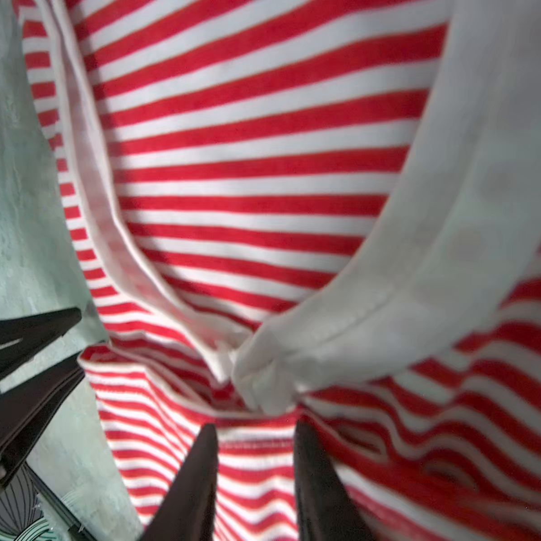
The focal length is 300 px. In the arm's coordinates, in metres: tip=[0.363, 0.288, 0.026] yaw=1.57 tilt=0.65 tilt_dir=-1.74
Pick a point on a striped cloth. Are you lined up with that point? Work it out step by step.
Striped cloth: pixel (262, 102)
Where the gripper would land if it went straight down: (259, 428)
Offset right in the picture ≈ -0.005 m
Offset up in the picture ≈ 0.090 m
Picture right, in the arm's axes = (cos(yaw), sin(yaw)) = (cos(1.57), sin(1.57)) = (0.001, 1.000)
Picture up, in the arm's axes = (-sin(yaw), cos(yaw)) = (-1.000, 0.001)
Move = offset right × picture right + offset up × picture up = -0.005 × (0.001, 1.000) + 0.090 × (-1.000, 0.001) = (-0.090, -0.005) m
Goal = tip + move = (0.363, 0.288) + (-0.090, -0.005) = (0.273, 0.283) m
Length of the move = √((-0.090)² + (-0.005)²) = 0.090 m
Lined up (within 0.02 m)? 0.090 ≥ 0.02, so no
